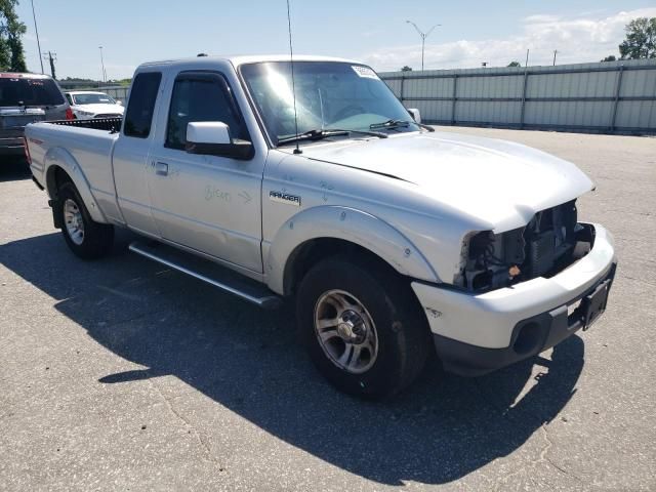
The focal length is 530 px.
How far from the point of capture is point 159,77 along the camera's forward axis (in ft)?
14.3

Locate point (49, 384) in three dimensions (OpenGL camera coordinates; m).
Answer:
(-1.78, -0.89, -3.40)

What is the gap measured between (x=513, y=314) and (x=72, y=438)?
7.89ft

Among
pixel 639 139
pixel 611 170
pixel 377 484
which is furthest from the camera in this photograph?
pixel 639 139

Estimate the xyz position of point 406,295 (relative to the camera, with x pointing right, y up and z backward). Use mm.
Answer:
(419, -266, -2836)

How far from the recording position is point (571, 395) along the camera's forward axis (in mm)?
3201

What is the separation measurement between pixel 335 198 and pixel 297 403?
48.9 inches

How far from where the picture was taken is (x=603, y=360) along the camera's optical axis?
3.59 m

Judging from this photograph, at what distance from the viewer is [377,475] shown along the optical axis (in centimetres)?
258

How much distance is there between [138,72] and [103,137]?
0.74 metres

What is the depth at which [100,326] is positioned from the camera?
13.8 feet

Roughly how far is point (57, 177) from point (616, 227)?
22.4 ft

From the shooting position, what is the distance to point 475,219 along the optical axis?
2533 mm

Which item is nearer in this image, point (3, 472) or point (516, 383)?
point (3, 472)

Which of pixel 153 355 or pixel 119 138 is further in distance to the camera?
pixel 119 138

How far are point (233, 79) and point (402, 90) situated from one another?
96.3ft

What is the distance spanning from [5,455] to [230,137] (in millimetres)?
2170

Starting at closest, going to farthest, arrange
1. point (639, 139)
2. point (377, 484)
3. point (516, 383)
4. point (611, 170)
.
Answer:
point (377, 484)
point (516, 383)
point (611, 170)
point (639, 139)

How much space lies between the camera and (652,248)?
5.91 meters

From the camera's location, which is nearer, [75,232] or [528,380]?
[528,380]

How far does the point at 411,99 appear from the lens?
30797 mm

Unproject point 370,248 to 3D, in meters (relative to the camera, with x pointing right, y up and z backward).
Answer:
(0.23, -0.01, -2.81)

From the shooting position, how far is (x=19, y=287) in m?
5.12
